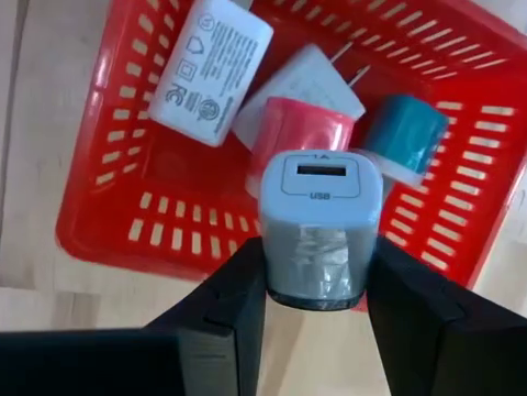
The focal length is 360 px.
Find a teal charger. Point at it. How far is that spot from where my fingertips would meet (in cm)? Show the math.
Where the fingertips would meet: pixel (321, 256), depth ≈ 10.9 cm
Teal charger: pixel (407, 131), depth ≈ 15.4 cm
Ahead = object depth - fingertip depth = 15.4 - 10.9 = 4.5 cm
Right of the fingertips ≈ 4.2 cm
Down from the fingertips ≈ -4.6 cm
Straight-line distance = √(ahead² + right² + down²) = √(4.5² + 4.2² + (-4.6)²) = 7.7 cm
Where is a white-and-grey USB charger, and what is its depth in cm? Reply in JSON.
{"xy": [320, 224], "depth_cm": 8.2}
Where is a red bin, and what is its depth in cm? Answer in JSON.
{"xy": [464, 165], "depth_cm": 15.9}
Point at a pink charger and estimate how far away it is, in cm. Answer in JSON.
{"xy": [305, 139], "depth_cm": 12.0}
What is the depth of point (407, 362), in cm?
7.4
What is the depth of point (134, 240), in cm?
11.8
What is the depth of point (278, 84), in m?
0.137
